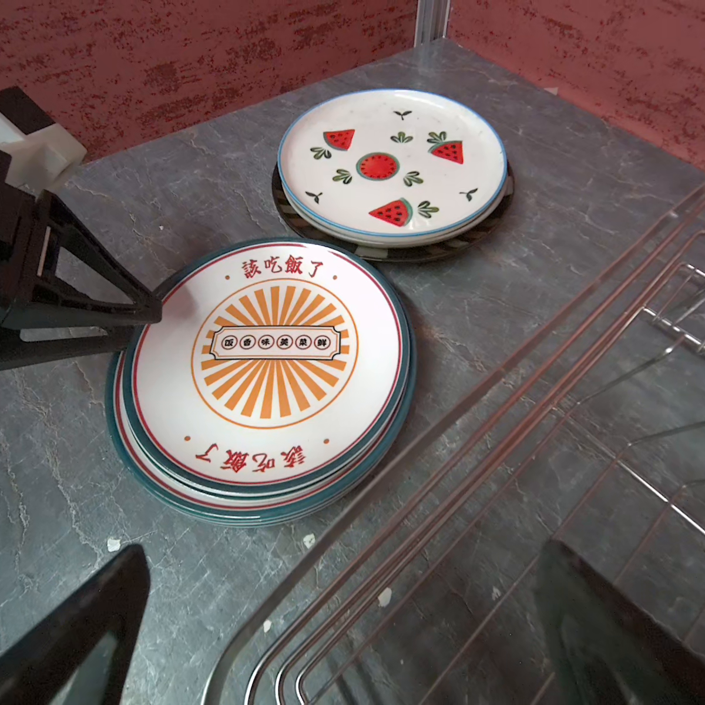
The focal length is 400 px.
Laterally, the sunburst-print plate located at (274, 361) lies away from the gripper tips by 3.8 centimetres to the left.
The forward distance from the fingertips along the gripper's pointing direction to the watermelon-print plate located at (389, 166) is 33.9 centimetres.
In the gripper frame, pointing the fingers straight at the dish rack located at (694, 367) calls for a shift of 25.5 centimetres to the right and 5.2 centimetres down.
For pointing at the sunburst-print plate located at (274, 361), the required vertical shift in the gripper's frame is down.
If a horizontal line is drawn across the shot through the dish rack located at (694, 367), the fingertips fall below it.
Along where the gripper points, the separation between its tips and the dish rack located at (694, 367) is 17.6 centimetres.
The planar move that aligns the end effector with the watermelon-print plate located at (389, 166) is 5.5 centimetres to the right and 5.9 centimetres up.
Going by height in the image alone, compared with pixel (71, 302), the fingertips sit lower.
